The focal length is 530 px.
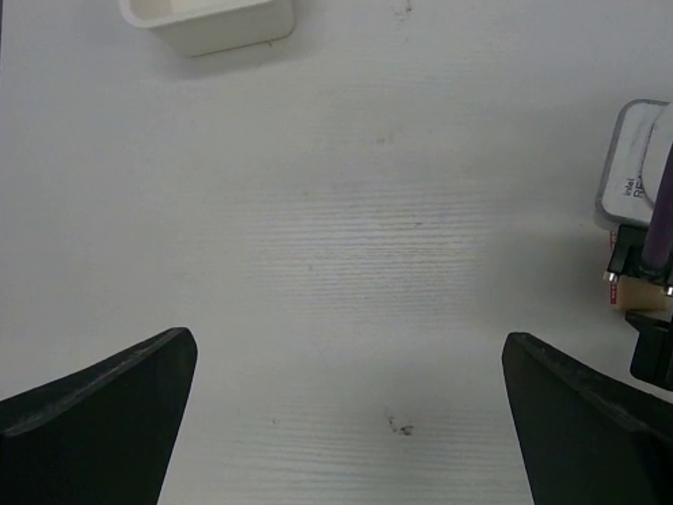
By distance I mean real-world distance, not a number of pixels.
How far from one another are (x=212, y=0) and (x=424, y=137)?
17.6 cm

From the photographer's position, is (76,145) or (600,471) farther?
(76,145)

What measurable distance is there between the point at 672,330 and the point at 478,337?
13.9 cm

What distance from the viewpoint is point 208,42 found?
353 millimetres

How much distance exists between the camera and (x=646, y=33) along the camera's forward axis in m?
0.33

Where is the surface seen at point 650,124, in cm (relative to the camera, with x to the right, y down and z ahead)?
(10.1, -4.1, 16.6)

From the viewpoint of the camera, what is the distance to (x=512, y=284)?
1.068ft

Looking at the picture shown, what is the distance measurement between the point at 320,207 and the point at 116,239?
0.14 meters

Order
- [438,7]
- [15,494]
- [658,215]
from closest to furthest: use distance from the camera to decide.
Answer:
[15,494] → [658,215] → [438,7]

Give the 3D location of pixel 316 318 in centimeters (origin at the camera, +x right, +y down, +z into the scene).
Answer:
(-1.2, 4.2, 34.0)

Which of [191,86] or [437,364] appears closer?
[437,364]

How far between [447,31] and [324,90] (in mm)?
89

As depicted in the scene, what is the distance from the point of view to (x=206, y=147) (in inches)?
14.39

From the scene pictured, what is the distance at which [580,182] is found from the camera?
327 mm

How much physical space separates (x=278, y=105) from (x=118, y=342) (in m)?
0.19

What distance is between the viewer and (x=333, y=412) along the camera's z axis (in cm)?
33.1

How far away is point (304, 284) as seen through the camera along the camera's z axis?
0.34m

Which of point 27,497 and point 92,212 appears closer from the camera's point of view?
point 27,497

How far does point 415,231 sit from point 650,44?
193 mm

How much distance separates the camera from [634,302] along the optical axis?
30.2cm

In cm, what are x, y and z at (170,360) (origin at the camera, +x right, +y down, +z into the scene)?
(-4.1, 2.7, 13.4)

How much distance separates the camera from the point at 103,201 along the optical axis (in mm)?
371

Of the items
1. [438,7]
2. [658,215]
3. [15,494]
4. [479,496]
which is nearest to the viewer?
[15,494]
